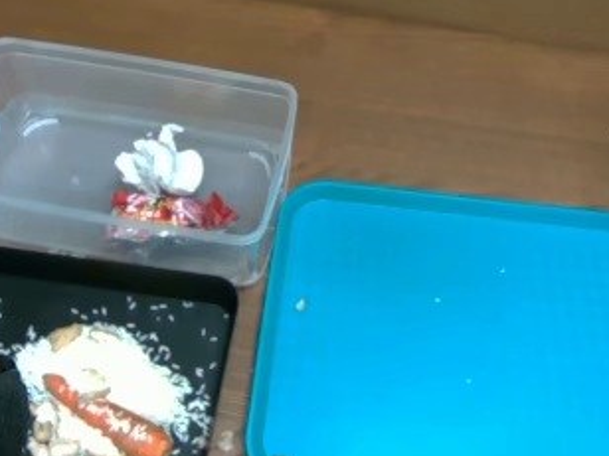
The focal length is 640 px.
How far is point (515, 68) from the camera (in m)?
0.819
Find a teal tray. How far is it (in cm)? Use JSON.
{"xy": [475, 318], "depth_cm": 61.0}
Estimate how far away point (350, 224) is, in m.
0.657
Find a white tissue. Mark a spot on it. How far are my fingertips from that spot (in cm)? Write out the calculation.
Where the fingertips would meet: at (327, 390), depth ~ 9.5 cm
White tissue: at (159, 168), depth ~ 61.5 cm
Forward = object depth - fingertip depth = 61.5 - 9.5 = 52.0 cm
Right of the fingertips ~ -16.6 cm
Down from the fingertips ~ -2.9 cm
Distance = sqrt(forward**2 + right**2 + down**2) = sqrt(52.0**2 + (-16.6)**2 + (-2.9)**2) = 54.7 cm
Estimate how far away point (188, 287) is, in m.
0.580
